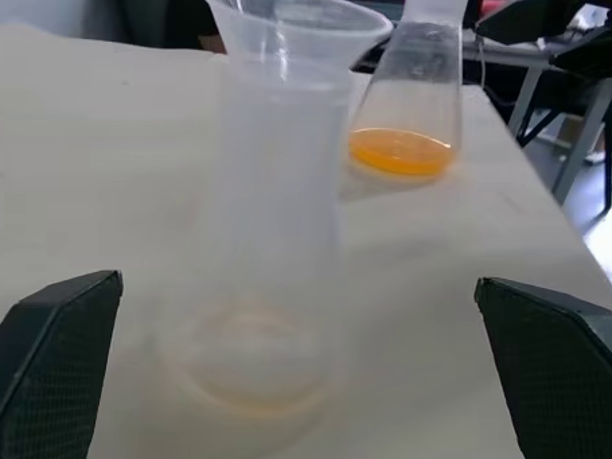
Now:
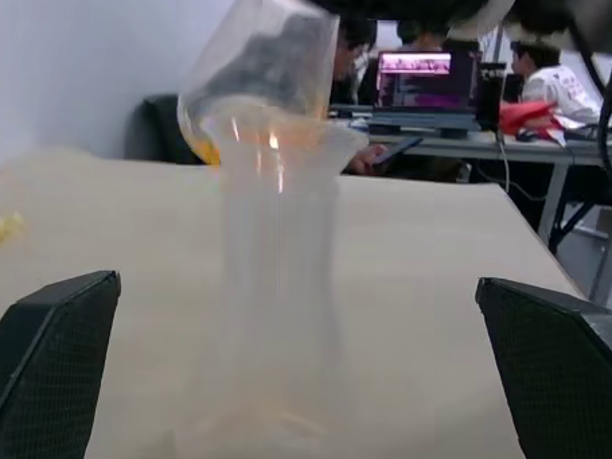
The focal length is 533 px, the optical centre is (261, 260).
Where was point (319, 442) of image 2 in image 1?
[304, 345]
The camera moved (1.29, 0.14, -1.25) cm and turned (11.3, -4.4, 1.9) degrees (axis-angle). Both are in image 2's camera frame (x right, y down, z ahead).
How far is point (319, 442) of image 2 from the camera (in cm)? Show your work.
Same point in image 1: (304, 345)
Lens distortion: small
With the camera's turn undone = (304, 345) rotated by (-11.3, 4.4, -1.9) degrees = (354, 457)
Disparity in x = 354 − 319 = 35 px
Pixels from centre = 354 − 261 = 93 px
Depth = (focal length × move right − pixels from centre × move ahead) ÷ disparity = (533 × 1.29 − 93 × (-1.25)) ÷ 35 = (687.57 − (-116.25)) ÷ 35 = 803.82 ÷ 35 = 23.0 cm
